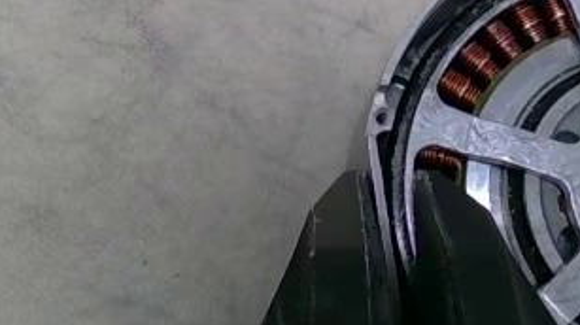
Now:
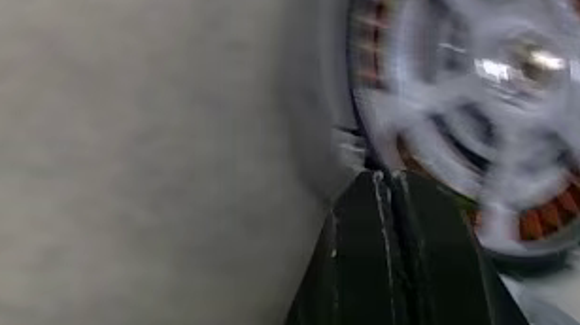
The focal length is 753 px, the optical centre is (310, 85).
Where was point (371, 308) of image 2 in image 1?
on the gripper
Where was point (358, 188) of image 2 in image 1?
on the gripper
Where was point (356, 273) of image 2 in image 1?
on the gripper
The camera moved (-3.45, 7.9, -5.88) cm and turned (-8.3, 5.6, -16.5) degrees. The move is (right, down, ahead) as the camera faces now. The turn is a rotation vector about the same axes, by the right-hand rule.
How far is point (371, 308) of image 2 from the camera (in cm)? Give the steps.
In image 1: it moves with the camera, so can't triangulate
Estimated depth ~ 7.1 cm
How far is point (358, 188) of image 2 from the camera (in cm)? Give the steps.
In image 1: it moves with the camera, so can't triangulate
Estimated depth ~ 9.0 cm
